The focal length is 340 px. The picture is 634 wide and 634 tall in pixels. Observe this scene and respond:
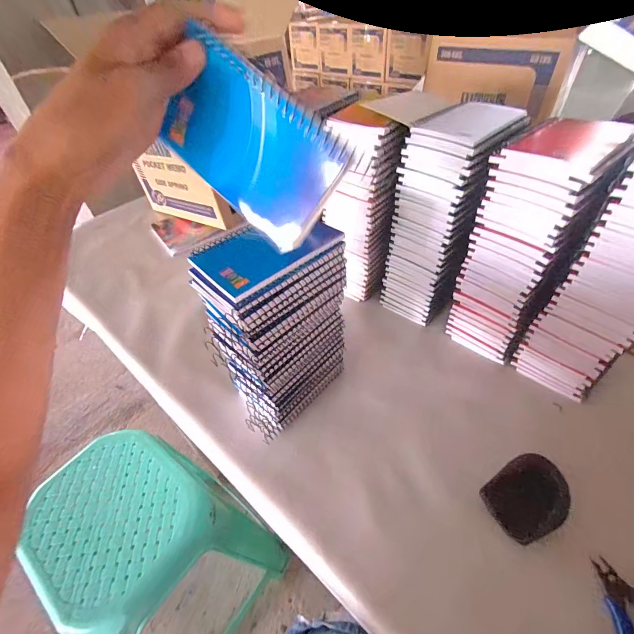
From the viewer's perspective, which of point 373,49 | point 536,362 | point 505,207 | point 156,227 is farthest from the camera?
point 373,49

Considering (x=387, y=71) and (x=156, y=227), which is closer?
(x=156, y=227)

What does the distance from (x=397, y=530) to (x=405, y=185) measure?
0.41 meters

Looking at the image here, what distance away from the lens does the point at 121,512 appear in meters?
0.60

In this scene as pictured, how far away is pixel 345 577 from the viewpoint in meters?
0.34

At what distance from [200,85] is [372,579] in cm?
44.9

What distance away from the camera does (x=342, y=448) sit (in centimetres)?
41.8

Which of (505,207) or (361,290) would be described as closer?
(505,207)

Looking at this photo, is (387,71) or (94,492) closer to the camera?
(94,492)

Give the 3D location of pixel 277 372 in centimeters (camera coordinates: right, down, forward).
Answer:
(-4.3, 6.1, 37.0)

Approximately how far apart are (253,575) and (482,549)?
2.946ft

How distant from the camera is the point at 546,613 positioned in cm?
30.0

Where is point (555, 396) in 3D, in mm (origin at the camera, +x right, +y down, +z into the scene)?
(319, 107, 451)

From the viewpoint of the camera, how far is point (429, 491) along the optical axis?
0.37m

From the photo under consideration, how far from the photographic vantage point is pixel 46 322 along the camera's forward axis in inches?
8.66

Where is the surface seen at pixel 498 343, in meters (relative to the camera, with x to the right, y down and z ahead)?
(0.255, 0.038, 0.474)

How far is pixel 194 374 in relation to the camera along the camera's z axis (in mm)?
484

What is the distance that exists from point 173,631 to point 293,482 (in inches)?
34.54

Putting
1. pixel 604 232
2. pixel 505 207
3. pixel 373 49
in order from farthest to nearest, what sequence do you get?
pixel 373 49 → pixel 505 207 → pixel 604 232

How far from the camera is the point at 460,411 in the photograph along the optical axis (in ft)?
1.41

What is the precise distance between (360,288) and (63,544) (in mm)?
663

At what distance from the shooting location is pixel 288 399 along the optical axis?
0.41m

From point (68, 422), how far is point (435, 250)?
4.780 ft
